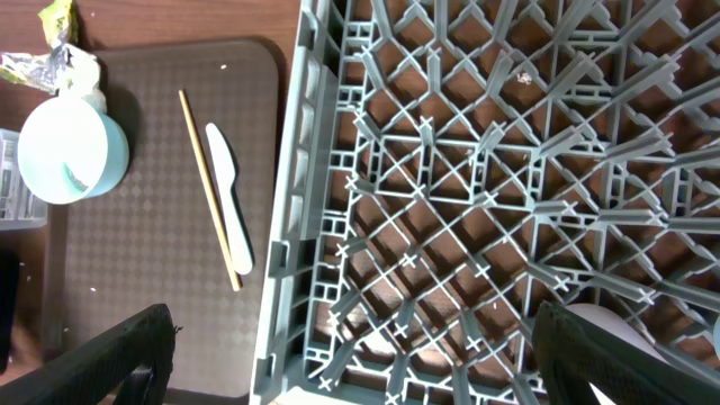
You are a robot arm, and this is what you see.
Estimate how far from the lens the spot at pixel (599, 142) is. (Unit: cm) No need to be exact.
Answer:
32 cm
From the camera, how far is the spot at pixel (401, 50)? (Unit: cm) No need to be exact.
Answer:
36 cm
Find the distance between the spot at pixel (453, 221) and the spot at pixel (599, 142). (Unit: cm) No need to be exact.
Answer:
14 cm
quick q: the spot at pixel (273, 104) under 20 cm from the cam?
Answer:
nope
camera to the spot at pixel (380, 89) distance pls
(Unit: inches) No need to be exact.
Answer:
15 in
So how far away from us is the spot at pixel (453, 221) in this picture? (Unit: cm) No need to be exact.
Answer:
35 cm
